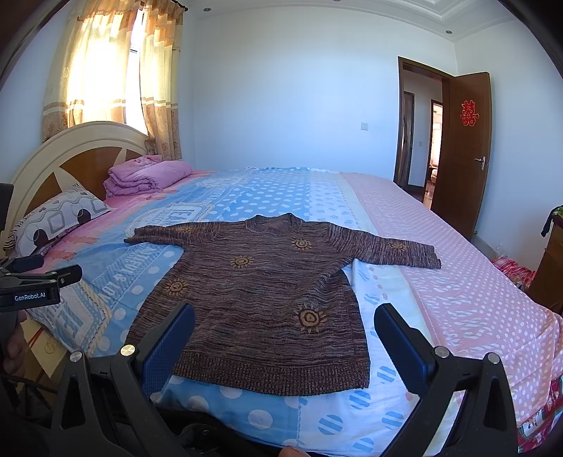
Q: Find the depth of pixel (x=294, y=67). Tell me briefly.
A: By my estimate, pixel (x=294, y=67) is 1.880 meters from the camera.
Q: Tell me the distance from the viewpoint to pixel (x=328, y=333). Tell me briefly.
A: Pixel (x=328, y=333) is at a depth of 0.306 meters.
Q: Give me the depth of pixel (x=449, y=289). Tell me briefly.
A: Pixel (x=449, y=289) lies at roughly 0.375 meters from the camera.
Q: If I'm looking through this camera, how far away is the brown sweater at (x=267, y=299)? Answer in a sentence.
A: The camera is separated from the brown sweater at (x=267, y=299) by 0.378 meters.
Q: how far apart the bed at (x=457, y=281) and the brown sweater at (x=267, y=299)
Answer in a sentence.
A: The bed at (x=457, y=281) and the brown sweater at (x=267, y=299) are 0.449 meters apart.
Q: depth from camera for the bed at (x=457, y=281)
Answer in a sentence.
A: The bed at (x=457, y=281) appears at a camera distance of 0.389 meters.
Q: does pixel (x=327, y=332) sit further than 0.2 meters away from the lens
A: Yep
